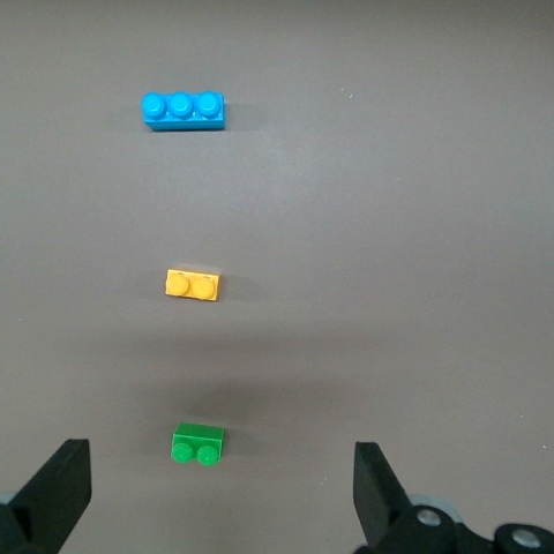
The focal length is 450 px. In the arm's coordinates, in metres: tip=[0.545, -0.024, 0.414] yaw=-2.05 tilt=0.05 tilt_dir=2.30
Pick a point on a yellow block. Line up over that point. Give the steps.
Yellow block: at (184, 283)
Going straight down, the gripper lands at: (250, 287)
Gap right in the picture ≈ -0.079 m
Gap up in the picture ≈ 0.013 m
Picture right, in the arm's axes = (cos(yaw), sin(yaw)) = (cos(-2.05), sin(-2.05)) = (-0.461, -0.887)
Picture up, in the arm's axes = (-sin(yaw), cos(yaw)) = (0.887, -0.461)
Move = gap right × picture right + gap up × picture up = -0.079 × (-0.461, -0.887) + 0.013 × (0.887, -0.461) = (0.048, 0.064) m
Target = tip + move = (0.545, -0.024) + (0.048, 0.064) = (0.593, 0.040) m
Length of the move = √(0.048² + 0.064²) = 0.080 m
Lined up to begin with (within 0.02 m)? 0.080 ≥ 0.02, so no
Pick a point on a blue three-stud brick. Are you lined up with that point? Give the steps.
Blue three-stud brick: at (181, 110)
Going straight down, the gripper lands at: (250, 287)
Gap right in the picture ≈ -0.076 m
Gap up in the picture ≈ 0.215 m
Picture right, in the arm's axes = (cos(yaw), sin(yaw)) = (cos(-2.05), sin(-2.05)) = (-0.461, -0.887)
Picture up, in the arm's axes = (-sin(yaw), cos(yaw)) = (0.887, -0.461)
Move = gap right × picture right + gap up × picture up = -0.076 × (-0.461, -0.887) + 0.215 × (0.887, -0.461) = (0.226, -0.032) m
Target = tip + move = (0.545, -0.024) + (0.226, -0.032) = (0.771, -0.056) m
Length of the move = √(0.226² + (-0.032)²) = 0.228 m
Lined up (within 0.02 m)? 0.228 ≥ 0.02, so no
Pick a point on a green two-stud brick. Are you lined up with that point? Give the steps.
Green two-stud brick: at (196, 441)
Going straight down, the gripper lands at: (250, 287)
Gap right in the picture ≈ -0.071 m
Gap up in the picture ≈ -0.190 m
Picture right, in the arm's axes = (cos(yaw), sin(yaw)) = (cos(-2.05), sin(-2.05)) = (-0.461, -0.887)
Picture up, in the arm's axes = (-sin(yaw), cos(yaw)) = (0.887, -0.461)
Move = gap right × picture right + gap up × picture up = -0.071 × (-0.461, -0.887) + (-0.190) × (0.887, -0.461) = (-0.136, 0.151) m
Target = tip + move = (0.545, -0.024) + (-0.136, 0.151) = (0.409, 0.127) m
Length of the move = √((-0.136)² + 0.151²) = 0.203 m
Lined up (within 0.02 m)? 0.203 ≥ 0.02, so no
